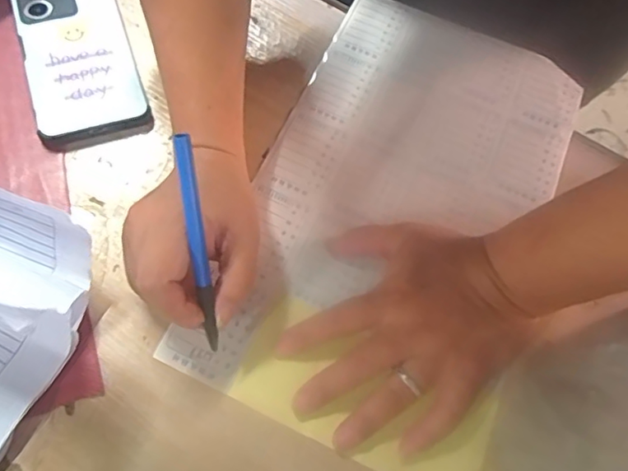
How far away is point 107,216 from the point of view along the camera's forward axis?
368 mm

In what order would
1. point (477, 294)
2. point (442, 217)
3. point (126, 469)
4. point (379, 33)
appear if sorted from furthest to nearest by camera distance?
point (379, 33) → point (442, 217) → point (477, 294) → point (126, 469)

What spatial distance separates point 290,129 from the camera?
16.32 inches

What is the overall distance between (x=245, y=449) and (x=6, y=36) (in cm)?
36.0

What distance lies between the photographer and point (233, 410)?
32.6 cm

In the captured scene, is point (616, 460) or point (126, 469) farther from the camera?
point (126, 469)

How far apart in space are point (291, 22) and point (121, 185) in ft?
0.659

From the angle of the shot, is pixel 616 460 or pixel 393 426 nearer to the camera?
pixel 616 460

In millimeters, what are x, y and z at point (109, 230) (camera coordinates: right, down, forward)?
(-138, -4, 363)

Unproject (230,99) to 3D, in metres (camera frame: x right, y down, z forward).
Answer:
(-0.054, -0.088, 0.349)

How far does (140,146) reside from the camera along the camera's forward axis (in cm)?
39.3

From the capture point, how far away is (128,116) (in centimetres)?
39.2

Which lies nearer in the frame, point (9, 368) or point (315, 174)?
point (9, 368)

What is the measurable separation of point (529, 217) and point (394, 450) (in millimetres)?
154

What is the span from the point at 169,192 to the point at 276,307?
0.344ft

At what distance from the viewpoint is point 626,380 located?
0.255 meters

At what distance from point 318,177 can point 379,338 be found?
5.02 inches

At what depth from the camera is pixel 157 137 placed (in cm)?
39.5

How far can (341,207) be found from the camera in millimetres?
393

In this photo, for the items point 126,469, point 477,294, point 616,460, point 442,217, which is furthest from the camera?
point 442,217

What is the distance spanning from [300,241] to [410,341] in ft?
0.324

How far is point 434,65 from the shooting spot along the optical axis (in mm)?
455

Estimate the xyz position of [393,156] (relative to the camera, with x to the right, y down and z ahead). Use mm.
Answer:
(59, -59, 416)
